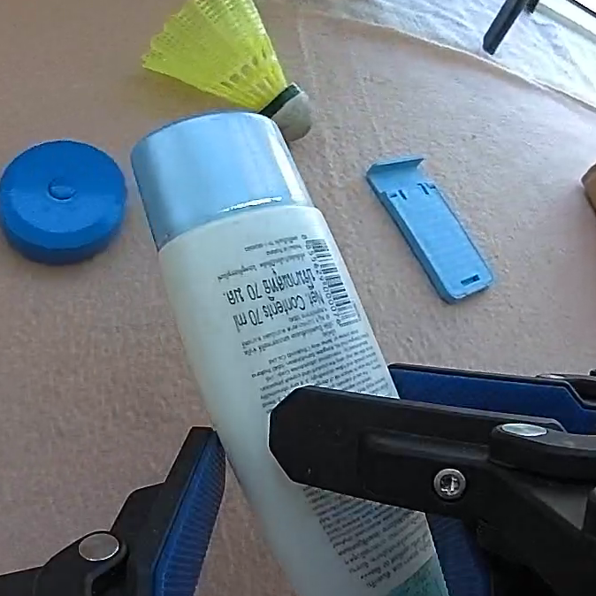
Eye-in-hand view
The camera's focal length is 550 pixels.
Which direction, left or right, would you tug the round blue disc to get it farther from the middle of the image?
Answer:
left
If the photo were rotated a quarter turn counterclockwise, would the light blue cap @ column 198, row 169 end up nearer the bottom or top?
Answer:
bottom
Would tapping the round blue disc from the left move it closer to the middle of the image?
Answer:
yes
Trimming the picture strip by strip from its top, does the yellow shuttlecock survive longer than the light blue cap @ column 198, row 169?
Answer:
no
